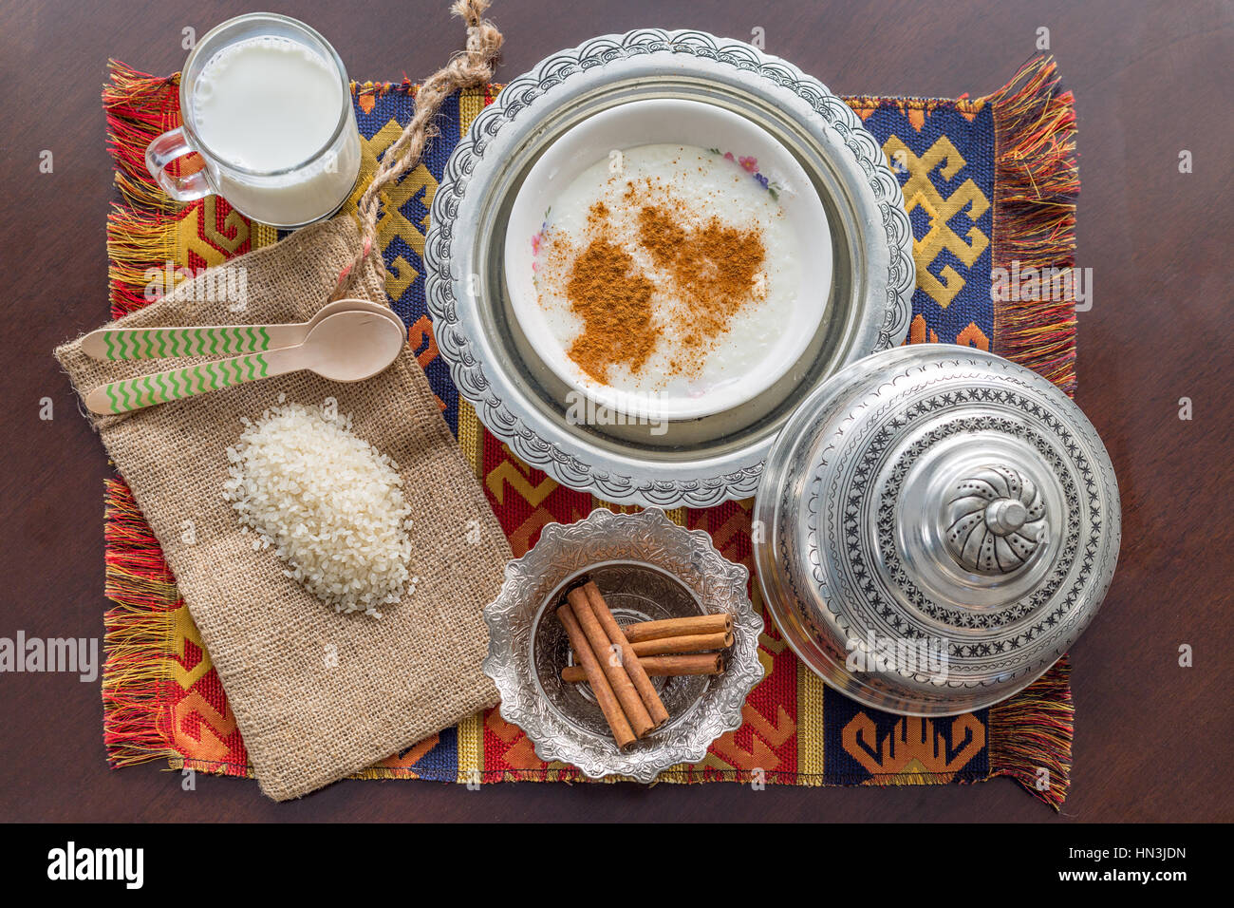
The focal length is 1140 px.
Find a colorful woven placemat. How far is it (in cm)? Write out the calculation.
Location: (791, 711)
Endpoints: (110, 512), (1073, 386)
Size in pixels = sqrt((1073 - 110)^2 + (512 - 386)^2) = 971 px
Real size: about 48.5 cm
Distance from the camera = focal length * real size / size in pixels = 1140 * 48.5 / 971 = 56.9 cm
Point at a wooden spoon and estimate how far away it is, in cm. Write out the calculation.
Location: (317, 354)
Endpoints: (85, 404), (403, 335)
Size in pixels = sqrt((403 - 85)^2 + (404 - 335)^2) = 325 px
Real size: about 15.8 cm
Distance from the camera = focal length * real size / size in pixels = 1140 * 15.8 / 325 = 55.4 cm
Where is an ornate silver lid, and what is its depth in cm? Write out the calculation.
Location: (936, 530)
Endpoints: (832, 682), (1036, 374)
Size in pixels = sqrt((1036 - 832)^2 + (682 - 374)^2) = 369 px
Real size: about 15.0 cm
Distance from the camera = focal length * real size / size in pixels = 1140 * 15.0 / 369 = 46.3 cm
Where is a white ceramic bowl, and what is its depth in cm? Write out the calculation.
Location: (685, 134)
Endpoints: (547, 151), (803, 346)
Size in pixels = sqrt((803 - 547)^2 + (346 - 151)^2) = 322 px
Real size: about 15.0 cm
Distance from the camera = focal length * real size / size in pixels = 1140 * 15.0 / 322 = 53.1 cm
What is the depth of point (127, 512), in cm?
56.9
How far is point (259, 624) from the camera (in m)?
0.56
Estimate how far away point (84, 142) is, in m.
0.58
